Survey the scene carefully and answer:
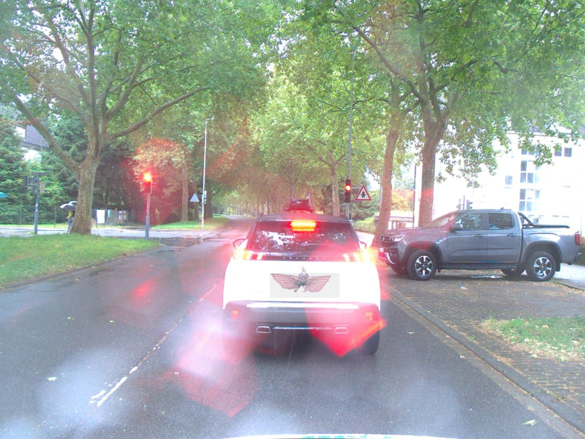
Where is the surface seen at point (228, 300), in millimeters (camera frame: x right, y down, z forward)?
(-665, 805, 6217)

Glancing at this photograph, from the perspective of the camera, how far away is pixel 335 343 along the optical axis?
6.04 m

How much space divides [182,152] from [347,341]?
50072mm

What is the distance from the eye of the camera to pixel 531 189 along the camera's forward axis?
180 ft

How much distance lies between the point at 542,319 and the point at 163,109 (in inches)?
1014

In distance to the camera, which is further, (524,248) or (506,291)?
(524,248)

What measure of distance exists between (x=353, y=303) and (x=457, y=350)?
46.8 inches

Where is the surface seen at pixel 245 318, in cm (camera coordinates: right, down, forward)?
(-49, 98, 617)

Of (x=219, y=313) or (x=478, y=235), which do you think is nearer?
(x=219, y=313)

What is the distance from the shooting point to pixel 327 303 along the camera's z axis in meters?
6.14

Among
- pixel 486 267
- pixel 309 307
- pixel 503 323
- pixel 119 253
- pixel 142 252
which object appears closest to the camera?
pixel 309 307

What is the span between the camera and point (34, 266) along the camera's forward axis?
1395 cm

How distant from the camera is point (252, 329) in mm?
6240

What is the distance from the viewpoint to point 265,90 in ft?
107

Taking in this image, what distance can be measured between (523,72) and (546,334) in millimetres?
7388

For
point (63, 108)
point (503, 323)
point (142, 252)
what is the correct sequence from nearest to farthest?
1. point (503, 323)
2. point (142, 252)
3. point (63, 108)

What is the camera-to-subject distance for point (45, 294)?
35.2ft

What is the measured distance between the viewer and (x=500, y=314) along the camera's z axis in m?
9.39

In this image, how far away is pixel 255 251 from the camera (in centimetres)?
631

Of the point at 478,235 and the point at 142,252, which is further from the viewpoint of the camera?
the point at 142,252

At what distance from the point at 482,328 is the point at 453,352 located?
2.38m

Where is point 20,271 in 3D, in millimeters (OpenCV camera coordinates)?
(-5819, 1063, 12891)

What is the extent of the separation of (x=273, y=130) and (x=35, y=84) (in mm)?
21758
